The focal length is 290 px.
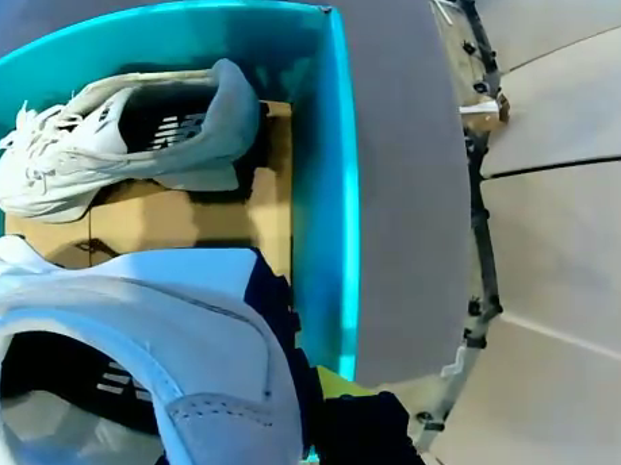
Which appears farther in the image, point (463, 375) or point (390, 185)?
point (463, 375)

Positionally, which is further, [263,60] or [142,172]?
[263,60]

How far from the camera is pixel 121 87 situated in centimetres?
15.4

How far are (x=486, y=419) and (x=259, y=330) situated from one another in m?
1.44

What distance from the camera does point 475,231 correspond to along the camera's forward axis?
1266mm

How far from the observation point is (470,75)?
1.33m

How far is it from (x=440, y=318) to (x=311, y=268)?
0.728ft

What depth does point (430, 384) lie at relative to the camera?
1.21 metres

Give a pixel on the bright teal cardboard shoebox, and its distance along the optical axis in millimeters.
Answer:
(337, 198), 157 millimeters

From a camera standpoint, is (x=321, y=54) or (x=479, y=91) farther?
(x=479, y=91)

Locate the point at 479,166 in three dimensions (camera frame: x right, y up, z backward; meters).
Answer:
(0.816, 0.331, -1.185)

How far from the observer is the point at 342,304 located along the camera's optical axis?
0.15m

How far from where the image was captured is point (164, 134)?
8.22 inches

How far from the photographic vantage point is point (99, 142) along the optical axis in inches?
5.54

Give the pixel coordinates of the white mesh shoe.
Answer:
[173,360]

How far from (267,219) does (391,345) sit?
0.20m

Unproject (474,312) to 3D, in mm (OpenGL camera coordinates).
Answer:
(855, -393, -1265)

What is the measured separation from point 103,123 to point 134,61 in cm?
7.7

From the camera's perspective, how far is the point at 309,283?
0.714ft
